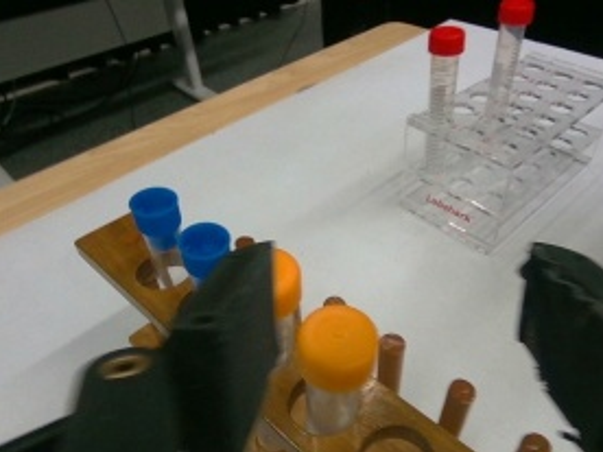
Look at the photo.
**Question:** I'm trying to tell which is farther from the camera, the red cap seen at (x=446, y=36) or the orange cap seen at (x=337, y=335).
**Answer:** The red cap

**Question:** how wide would u say the orange cap seen at (x=337, y=335) is
**Answer:** 0.020 m

